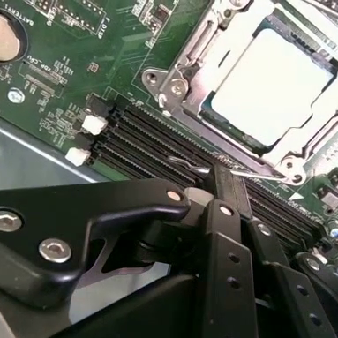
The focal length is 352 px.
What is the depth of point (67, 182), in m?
0.18
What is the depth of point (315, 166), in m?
0.19
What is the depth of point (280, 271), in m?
0.10
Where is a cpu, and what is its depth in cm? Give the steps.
Pixel: (270, 86)
Opposite edges: (242, 132), (300, 51)
Size in the image = sqrt((300 - 242)^2 + (132 - 51)^2) = 100 px
Actual size: about 4.3 cm
Distance = focal length * actual size / size in the image = 352 * 4.3 / 100 = 15.1 cm
